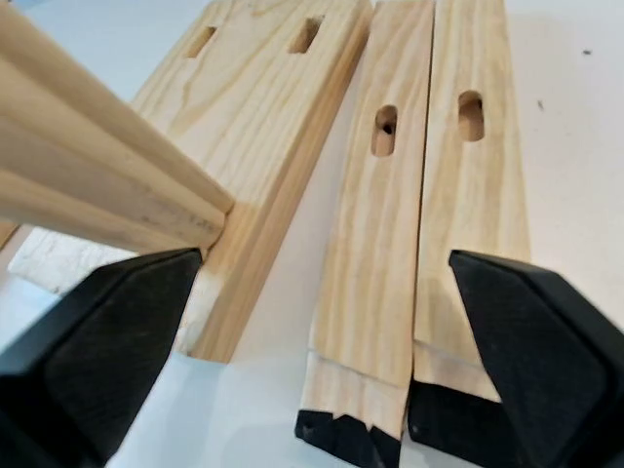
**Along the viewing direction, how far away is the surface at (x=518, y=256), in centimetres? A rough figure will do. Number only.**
10

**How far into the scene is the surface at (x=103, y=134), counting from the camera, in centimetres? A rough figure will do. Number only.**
8

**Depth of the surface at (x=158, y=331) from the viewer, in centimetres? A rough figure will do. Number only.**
8

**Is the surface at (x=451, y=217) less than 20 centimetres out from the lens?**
Yes.

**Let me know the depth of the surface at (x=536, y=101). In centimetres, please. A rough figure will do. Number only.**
14

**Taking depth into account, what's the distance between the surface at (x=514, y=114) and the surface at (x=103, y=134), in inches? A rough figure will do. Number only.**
6

